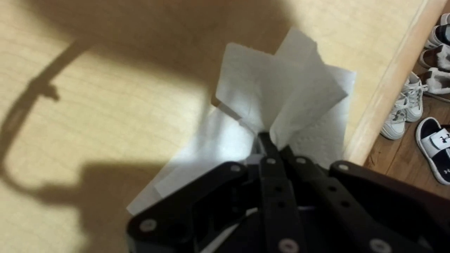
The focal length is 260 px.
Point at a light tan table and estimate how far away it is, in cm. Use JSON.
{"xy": [141, 123], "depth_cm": 17.3}
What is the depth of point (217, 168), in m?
0.122
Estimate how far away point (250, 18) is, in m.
0.182
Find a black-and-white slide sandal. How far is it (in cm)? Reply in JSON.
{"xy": [436, 151], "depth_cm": 102.8}
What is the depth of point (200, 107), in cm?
17.7
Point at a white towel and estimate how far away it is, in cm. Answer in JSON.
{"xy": [256, 77], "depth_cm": 16.3}
